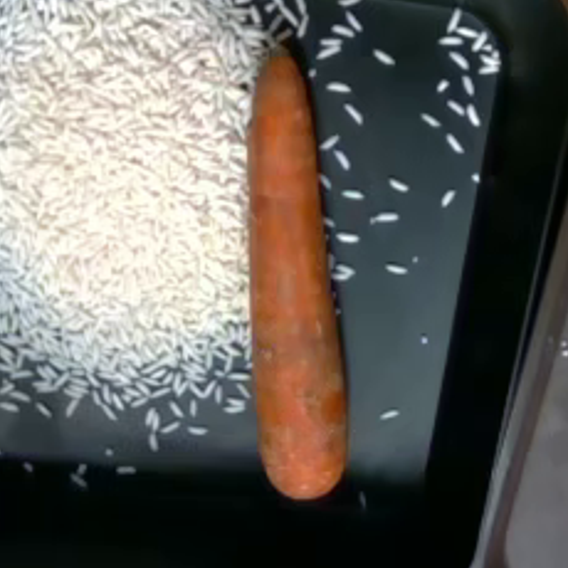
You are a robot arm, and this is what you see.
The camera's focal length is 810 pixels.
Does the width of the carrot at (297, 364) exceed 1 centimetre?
yep
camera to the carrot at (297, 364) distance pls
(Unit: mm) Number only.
230
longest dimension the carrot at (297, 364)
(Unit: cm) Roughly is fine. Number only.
13
